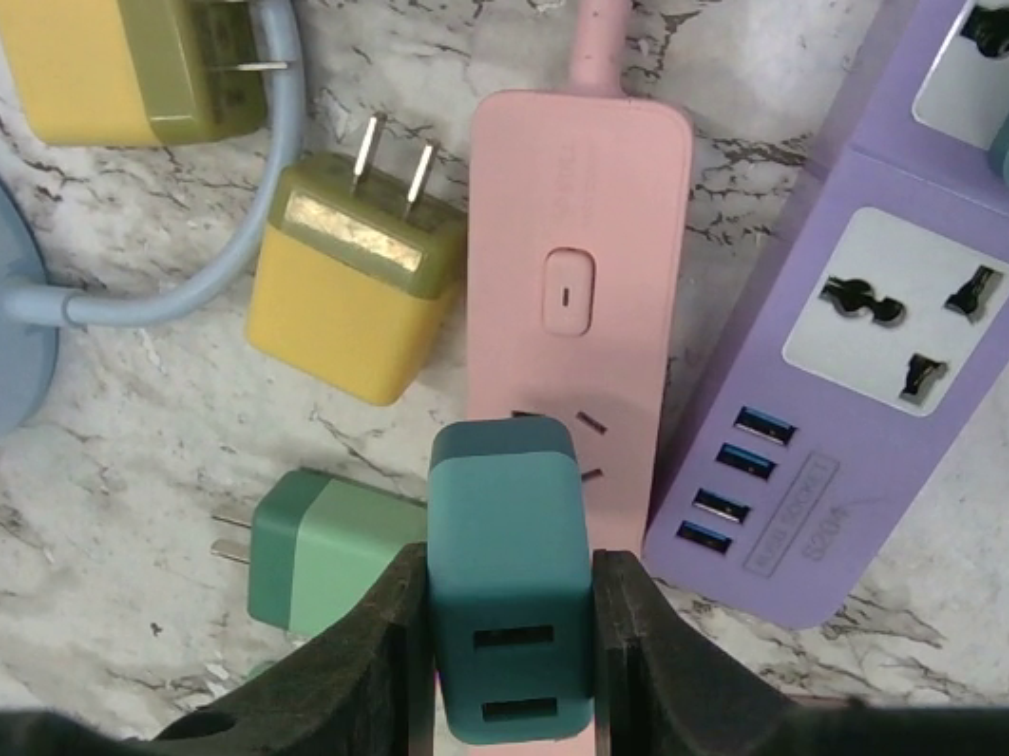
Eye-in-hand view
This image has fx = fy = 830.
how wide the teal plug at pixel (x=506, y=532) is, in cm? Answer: 2.4 cm
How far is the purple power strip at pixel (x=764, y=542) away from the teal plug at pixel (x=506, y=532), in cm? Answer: 8.0 cm
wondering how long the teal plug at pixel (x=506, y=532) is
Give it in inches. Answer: 2.2 in
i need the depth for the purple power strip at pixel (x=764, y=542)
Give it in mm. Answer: 188 mm
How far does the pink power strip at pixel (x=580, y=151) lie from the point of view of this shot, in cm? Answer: 15.8 cm
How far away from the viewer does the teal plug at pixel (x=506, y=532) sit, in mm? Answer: 130 mm
